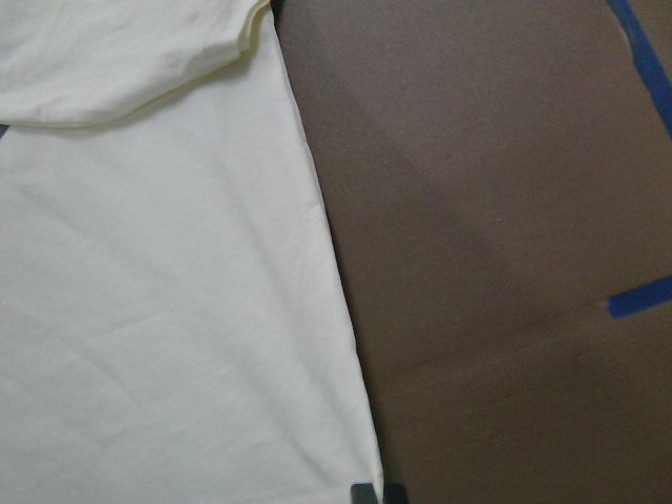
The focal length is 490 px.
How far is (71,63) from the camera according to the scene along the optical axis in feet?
0.937

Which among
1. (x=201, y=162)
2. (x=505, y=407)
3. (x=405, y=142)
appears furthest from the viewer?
(x=201, y=162)

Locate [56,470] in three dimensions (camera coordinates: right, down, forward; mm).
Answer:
(-153, 120, 264)

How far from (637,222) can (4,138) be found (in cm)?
34.7

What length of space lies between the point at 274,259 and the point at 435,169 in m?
0.091

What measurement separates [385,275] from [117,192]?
157 mm

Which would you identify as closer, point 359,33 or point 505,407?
point 505,407

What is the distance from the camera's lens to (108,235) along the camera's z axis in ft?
0.884

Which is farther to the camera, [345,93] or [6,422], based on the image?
[6,422]

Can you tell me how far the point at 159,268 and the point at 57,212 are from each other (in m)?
0.074

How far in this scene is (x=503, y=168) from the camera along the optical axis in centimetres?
22.8

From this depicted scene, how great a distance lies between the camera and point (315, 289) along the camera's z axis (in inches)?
9.27

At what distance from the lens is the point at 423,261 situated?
232 mm

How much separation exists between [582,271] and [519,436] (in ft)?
0.257

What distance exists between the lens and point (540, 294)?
0.219 m

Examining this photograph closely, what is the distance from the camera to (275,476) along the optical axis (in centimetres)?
23.6

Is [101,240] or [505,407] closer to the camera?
[505,407]

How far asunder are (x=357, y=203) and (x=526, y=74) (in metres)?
0.100

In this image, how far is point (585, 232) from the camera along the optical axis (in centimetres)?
21.7

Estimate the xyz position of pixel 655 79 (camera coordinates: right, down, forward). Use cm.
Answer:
(14.3, -7.7, 21.7)

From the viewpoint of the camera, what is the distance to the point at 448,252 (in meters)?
0.230

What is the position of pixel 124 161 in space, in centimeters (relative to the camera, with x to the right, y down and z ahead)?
(-11.9, -5.0, 27.2)

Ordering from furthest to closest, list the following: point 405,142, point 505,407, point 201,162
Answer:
1. point 201,162
2. point 405,142
3. point 505,407
